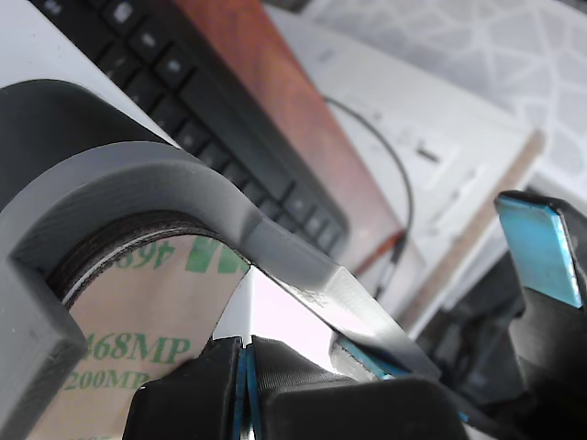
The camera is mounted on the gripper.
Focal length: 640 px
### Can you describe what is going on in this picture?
This is a tilted close-up of a grey curved part with a piece of printed, tan-coloured backing beside it. A black keyboard lies behind it near a reddish-brown surface, and the background is blurry. Dark gripper parts, one with a blue pad, show at the lower and right edges.

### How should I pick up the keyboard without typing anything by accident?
Hold it by its outer edges and keep any fingers or jaws off the keys.

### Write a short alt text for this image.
Tilted close-up of a curved grey part and tan backing with green printing, with a black keyboard behind.

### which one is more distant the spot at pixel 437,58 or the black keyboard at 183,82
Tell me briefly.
The spot at pixel 437,58 sits farther back.

